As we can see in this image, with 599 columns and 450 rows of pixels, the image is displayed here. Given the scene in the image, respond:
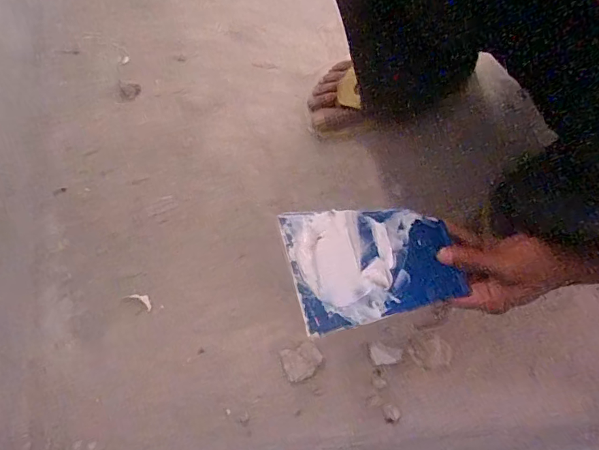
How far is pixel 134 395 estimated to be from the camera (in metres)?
0.53

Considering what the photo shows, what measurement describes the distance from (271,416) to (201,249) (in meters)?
0.21

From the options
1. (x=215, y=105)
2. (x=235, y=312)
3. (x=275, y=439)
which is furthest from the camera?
(x=215, y=105)

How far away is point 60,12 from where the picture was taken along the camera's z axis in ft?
2.06

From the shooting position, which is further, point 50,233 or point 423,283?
point 50,233

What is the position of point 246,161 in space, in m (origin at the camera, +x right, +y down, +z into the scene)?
(-0.069, -0.081, 0.595)

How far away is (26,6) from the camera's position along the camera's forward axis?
596 mm

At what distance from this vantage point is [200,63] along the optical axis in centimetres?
64.0

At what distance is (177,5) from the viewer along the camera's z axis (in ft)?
2.18

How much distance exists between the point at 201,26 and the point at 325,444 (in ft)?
1.87

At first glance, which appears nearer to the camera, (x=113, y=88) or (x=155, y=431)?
(x=155, y=431)

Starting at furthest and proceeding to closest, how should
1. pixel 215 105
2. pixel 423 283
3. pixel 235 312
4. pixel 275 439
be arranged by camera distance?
pixel 215 105 > pixel 235 312 > pixel 275 439 > pixel 423 283

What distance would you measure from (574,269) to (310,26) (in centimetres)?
46.6

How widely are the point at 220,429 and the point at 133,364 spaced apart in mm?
127

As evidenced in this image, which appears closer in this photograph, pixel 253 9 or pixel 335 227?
pixel 335 227

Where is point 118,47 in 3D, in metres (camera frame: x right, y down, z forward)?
(-0.252, -0.246, 0.640)

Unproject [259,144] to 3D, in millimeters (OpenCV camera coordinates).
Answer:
(-52, -104, 600)

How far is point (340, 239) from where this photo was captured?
0.40 meters

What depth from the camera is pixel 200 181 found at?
58.7 centimetres

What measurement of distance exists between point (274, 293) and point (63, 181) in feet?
1.01

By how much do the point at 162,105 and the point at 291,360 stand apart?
1.226ft

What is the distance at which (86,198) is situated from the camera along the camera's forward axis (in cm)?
58.5

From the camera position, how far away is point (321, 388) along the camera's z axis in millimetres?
530
